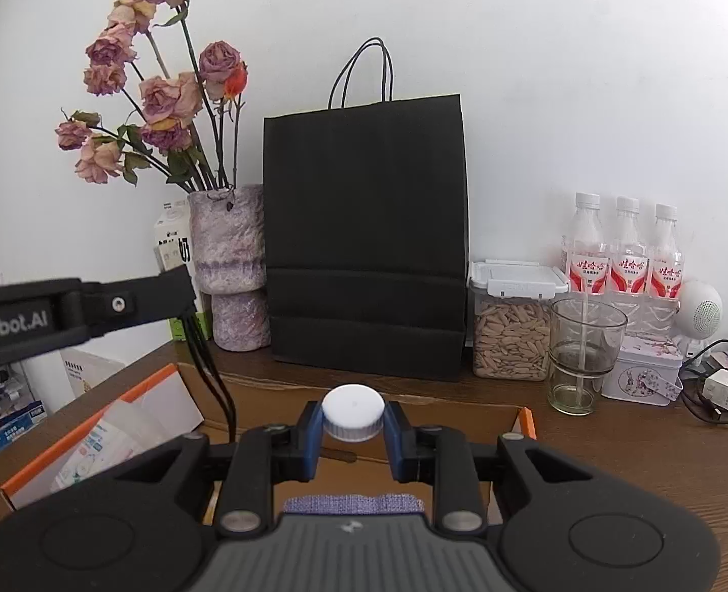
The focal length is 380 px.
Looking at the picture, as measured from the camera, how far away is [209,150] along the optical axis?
18.90 inches

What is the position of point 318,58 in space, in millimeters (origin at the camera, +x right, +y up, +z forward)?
(-65, 356, 481)

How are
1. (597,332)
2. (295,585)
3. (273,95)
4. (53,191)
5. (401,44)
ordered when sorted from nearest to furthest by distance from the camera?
(295,585) < (597,332) < (401,44) < (273,95) < (53,191)

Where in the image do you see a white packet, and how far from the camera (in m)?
[99, 446], 0.165 m

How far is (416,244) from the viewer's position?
407mm

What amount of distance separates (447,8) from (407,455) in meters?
0.557

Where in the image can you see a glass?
(581, 356)

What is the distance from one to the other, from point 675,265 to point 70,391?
5.375 ft

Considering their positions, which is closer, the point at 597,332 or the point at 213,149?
the point at 597,332

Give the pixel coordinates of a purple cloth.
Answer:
(353, 504)

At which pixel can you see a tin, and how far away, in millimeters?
(644, 376), 335 millimeters

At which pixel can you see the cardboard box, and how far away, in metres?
(526, 419), 0.235 metres

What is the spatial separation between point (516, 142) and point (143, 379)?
60.2cm

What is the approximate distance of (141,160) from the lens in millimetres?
448

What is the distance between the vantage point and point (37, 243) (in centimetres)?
85.0

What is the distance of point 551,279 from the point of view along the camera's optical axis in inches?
15.59

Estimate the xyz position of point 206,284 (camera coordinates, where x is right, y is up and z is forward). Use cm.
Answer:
(-21.9, 1.8, 49.6)

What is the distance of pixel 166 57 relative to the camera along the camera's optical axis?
1.794 feet

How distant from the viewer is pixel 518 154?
0.443 m

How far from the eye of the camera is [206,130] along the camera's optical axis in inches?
18.75

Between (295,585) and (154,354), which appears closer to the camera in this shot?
(295,585)

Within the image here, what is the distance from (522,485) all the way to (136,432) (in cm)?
19.6

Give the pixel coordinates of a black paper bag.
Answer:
(367, 238)
